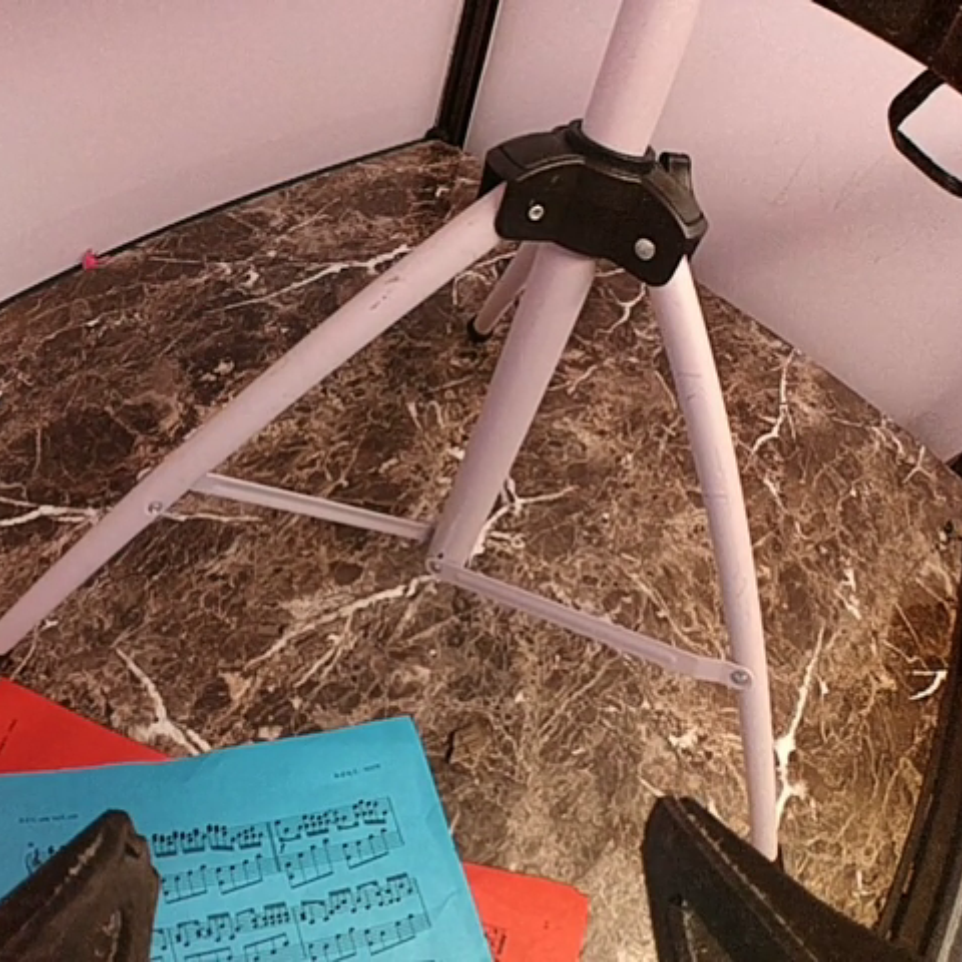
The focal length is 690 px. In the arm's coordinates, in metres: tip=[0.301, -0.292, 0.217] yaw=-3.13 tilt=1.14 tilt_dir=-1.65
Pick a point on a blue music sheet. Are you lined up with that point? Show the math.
Blue music sheet: pixel (245, 864)
Going straight down, the gripper lands at: (319, 929)
Gap right in the picture: about -0.032 m
Gap up in the picture: about 0.026 m
Picture right, in the arm's axes = (cos(yaw), sin(yaw)) = (cos(-3.13), sin(-3.13)) = (-1.000, -0.012)
Picture up, in the arm's axes = (-sin(yaw), cos(yaw)) = (0.012, -1.000)
Move = gap right * picture right + gap up * picture up = -0.032 * (-1.000, -0.012) + 0.026 * (0.012, -1.000) = (0.032, -0.026) m
Target = tip + move = (0.301, -0.292) + (0.032, -0.026) = (0.333, -0.318) m
Distance to move = sqrt(0.032^2 + (-0.026)^2) = 0.041 m
Lined up (within 0.02 m)? 0.041 >= 0.02, so no
